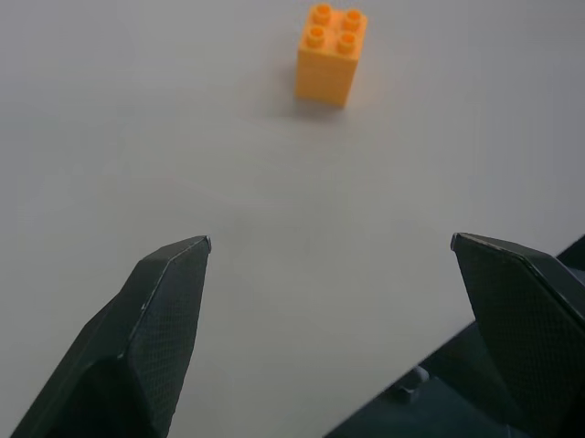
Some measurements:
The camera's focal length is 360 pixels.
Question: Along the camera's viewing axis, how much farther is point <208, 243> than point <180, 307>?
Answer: 2.7cm

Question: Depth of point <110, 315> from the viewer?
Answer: 6.1cm

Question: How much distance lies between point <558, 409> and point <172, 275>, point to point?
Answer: 7.5cm

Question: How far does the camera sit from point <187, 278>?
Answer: 8.2cm

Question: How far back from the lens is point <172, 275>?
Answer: 7.2cm

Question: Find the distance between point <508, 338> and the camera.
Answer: 7.4cm

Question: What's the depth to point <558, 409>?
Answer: 6.2cm

